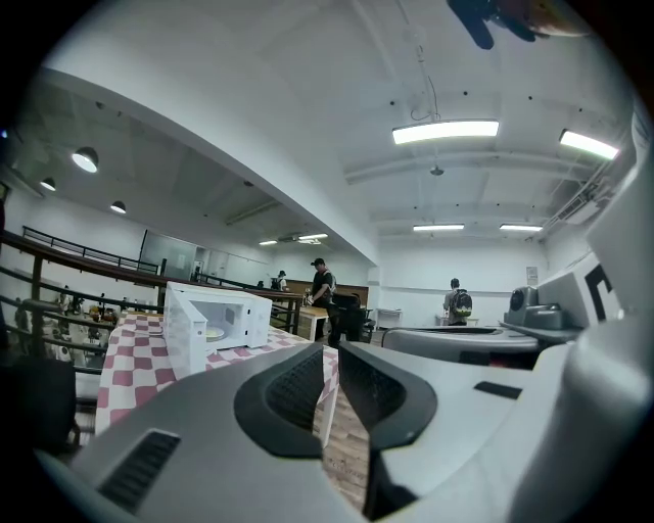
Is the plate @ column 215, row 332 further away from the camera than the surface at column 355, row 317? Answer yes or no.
no

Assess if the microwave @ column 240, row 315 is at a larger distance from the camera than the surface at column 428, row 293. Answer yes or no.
no

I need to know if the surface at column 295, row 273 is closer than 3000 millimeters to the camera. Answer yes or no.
no

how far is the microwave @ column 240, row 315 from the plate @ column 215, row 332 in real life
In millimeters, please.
152 millimeters

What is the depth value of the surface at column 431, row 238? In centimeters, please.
431.8 centimeters

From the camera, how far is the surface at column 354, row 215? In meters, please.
3.372 meters

